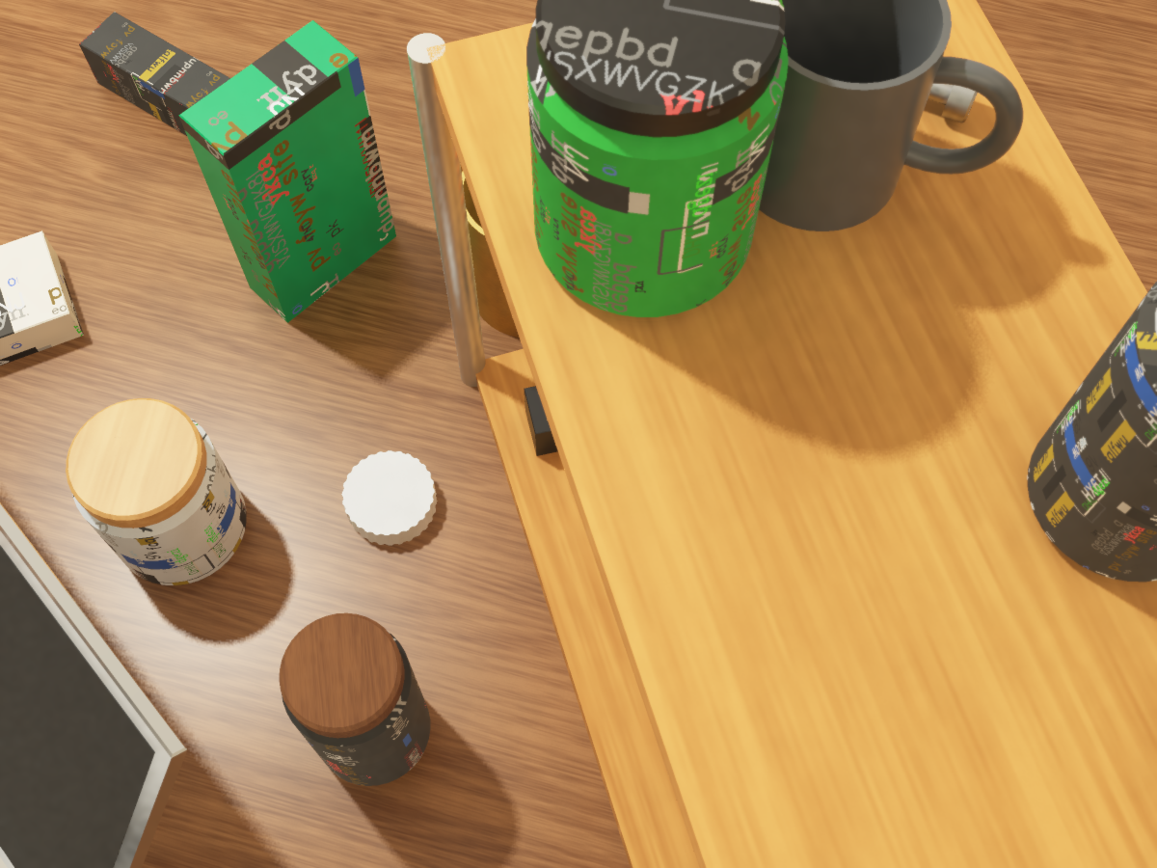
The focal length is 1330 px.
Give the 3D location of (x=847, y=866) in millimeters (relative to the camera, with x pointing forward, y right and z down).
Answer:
(433, 88, 141)

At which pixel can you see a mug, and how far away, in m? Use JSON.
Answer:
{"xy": [869, 124], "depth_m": 0.481}

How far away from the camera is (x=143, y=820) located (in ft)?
1.92

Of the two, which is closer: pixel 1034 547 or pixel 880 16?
pixel 1034 547

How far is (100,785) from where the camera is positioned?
1.974 ft

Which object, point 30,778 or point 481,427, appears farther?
point 481,427

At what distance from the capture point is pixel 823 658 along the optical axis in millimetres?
463

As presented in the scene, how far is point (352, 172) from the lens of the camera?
811 millimetres

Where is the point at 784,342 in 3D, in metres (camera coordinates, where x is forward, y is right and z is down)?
(0.518, 0.080, -0.036)

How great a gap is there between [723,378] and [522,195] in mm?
117

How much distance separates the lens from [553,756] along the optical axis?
0.75m

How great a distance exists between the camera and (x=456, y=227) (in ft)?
2.27

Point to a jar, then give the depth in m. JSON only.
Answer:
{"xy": [156, 491], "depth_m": 0.707}

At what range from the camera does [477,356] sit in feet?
2.69

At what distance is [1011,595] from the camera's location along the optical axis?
47.3cm

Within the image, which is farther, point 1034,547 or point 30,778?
point 30,778

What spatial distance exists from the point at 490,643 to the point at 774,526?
0.33m

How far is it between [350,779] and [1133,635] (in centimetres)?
42.9

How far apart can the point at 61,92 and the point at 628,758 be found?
62.5 cm
